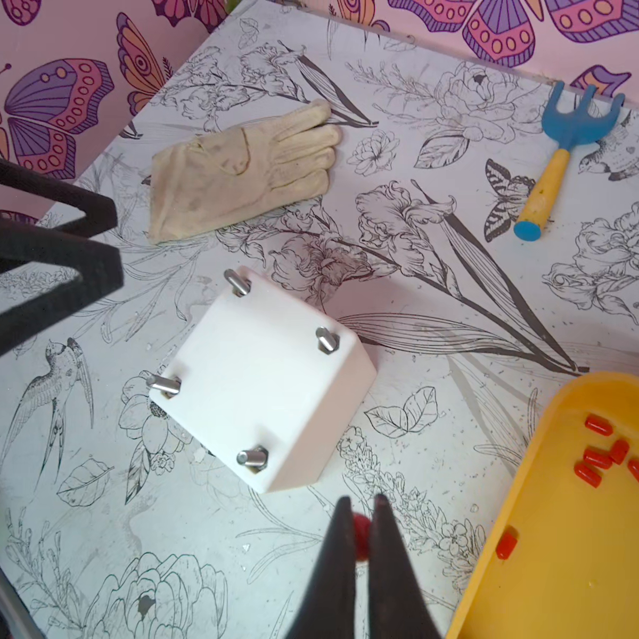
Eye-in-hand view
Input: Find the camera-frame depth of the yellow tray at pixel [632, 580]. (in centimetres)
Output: 25 centimetres from the camera.
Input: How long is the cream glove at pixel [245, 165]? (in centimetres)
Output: About 24 centimetres, I think.
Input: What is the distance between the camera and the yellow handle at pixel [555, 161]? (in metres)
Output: I'd say 0.36 metres.
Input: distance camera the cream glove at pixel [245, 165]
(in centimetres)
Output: Depth: 44 centimetres.
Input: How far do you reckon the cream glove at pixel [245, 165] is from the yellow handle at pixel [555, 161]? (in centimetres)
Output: The distance is about 35 centimetres.
